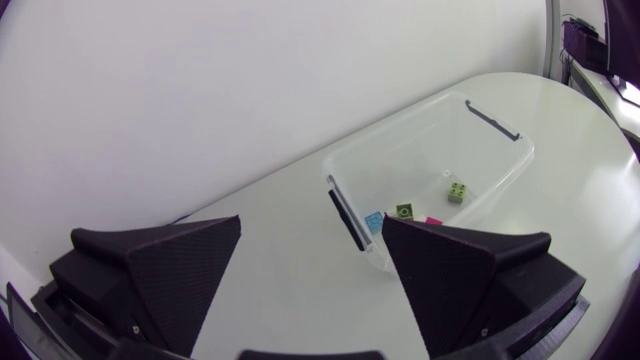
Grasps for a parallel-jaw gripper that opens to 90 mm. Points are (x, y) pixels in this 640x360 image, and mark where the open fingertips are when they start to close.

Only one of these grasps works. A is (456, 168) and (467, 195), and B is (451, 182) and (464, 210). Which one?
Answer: B

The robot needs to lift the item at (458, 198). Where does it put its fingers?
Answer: [[448, 188], [465, 203]]

